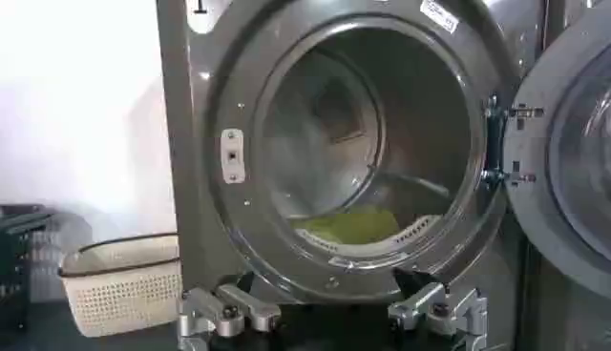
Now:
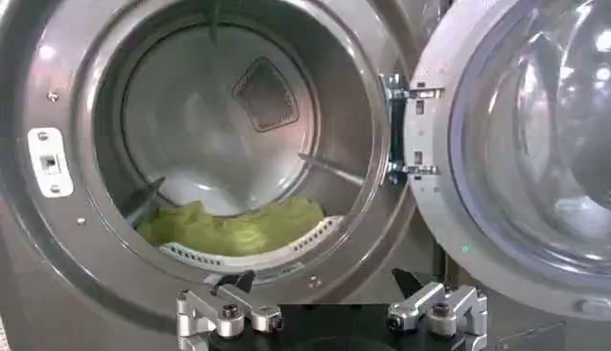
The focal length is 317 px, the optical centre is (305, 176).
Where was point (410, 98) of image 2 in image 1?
[509, 117]
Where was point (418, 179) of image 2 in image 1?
[515, 185]
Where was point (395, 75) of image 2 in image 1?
[493, 97]
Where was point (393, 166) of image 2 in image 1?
[488, 174]
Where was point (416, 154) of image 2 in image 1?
[514, 163]
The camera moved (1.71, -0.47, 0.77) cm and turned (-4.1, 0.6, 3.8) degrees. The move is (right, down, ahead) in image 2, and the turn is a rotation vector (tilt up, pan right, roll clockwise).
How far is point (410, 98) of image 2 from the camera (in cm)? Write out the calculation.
In image 1: (509, 117)
Lens distortion: small
Corrected for the turn = (509, 117) rotated by (4.1, -0.6, -3.8) degrees = (503, 80)
Parallax in x = 503 − 410 = 93 px
Pixels from centre = 503 − 305 = 198 px
Depth = (focal length × move right − pixels from centre × move ahead) / parallax = (317 × 1.71 − 198 × 0.77) / 93 = (542.07 − 152.46) / 93 = 389.61 / 93 = 4.2 cm
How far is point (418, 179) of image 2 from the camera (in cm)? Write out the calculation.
In image 1: (515, 185)
Lens distortion: small
Corrected for the turn = (515, 185) rotated by (4.1, -0.6, -3.8) degrees = (510, 149)
Parallax in x = 510 − 418 = 92 px
Pixels from centre = 510 − 305 = 205 px
Depth = (focal length × move right − pixels from centre × move ahead) / parallax = (317 × 1.71 − 205 × 0.77) / 92 = (542.07 − 157.85) / 92 = 384.22 / 92 = 4.2 cm
